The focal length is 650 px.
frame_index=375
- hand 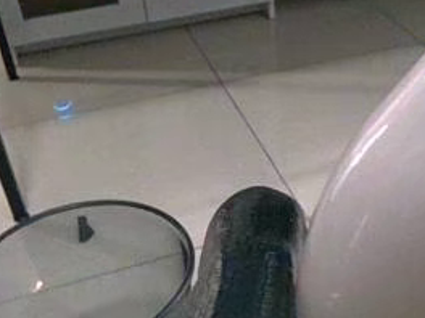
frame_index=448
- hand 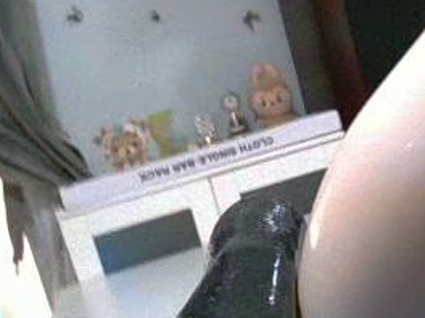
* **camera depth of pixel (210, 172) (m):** 1.31
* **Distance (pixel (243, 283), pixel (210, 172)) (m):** 1.24
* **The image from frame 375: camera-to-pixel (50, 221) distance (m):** 0.78
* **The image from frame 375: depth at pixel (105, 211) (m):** 0.79
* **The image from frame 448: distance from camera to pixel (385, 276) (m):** 0.06
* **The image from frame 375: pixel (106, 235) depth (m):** 0.80
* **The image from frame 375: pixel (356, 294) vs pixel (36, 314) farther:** pixel (36, 314)
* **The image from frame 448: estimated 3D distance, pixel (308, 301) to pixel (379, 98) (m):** 0.02
